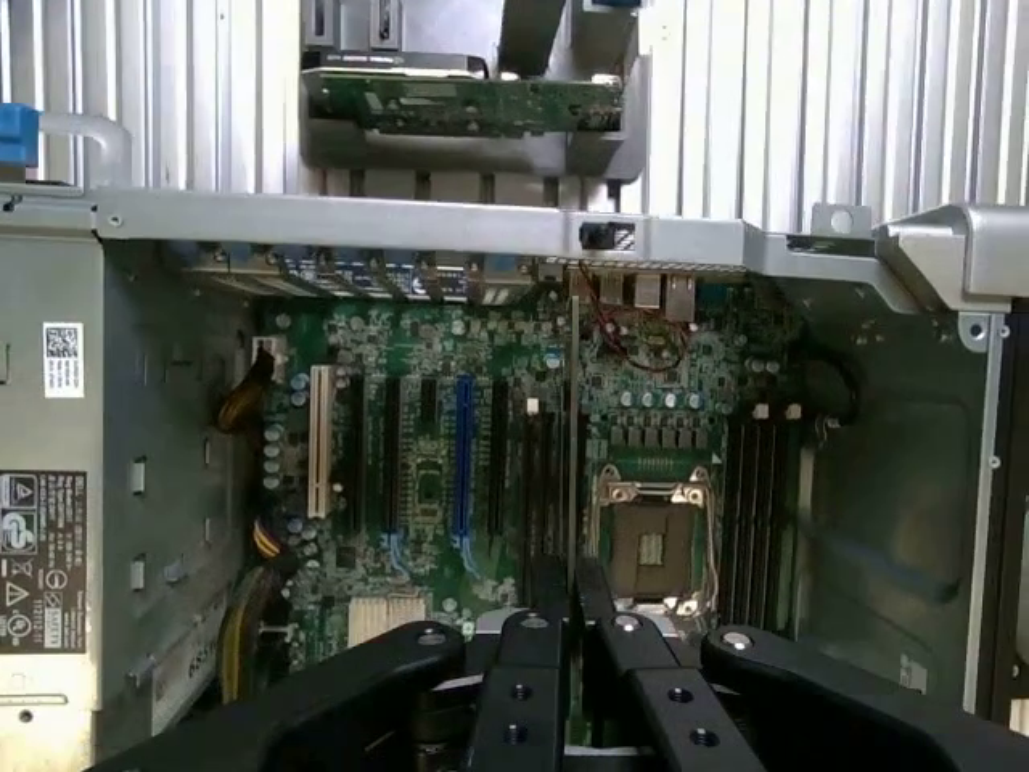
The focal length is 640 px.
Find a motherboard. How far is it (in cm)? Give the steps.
Position in the image: (434, 430)
Endpoints: (259, 486), (725, 447)
Size in pixels = sqrt((725 - 259)^2 + (486 - 447)^2) = 468 px
True size ≈ 27.6 cm
Depth = focal length * true size / size in pixels = 640 * 27.6 / 468 = 37.7 cm
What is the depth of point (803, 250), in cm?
24.8
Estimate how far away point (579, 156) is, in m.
0.382
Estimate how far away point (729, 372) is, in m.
0.383
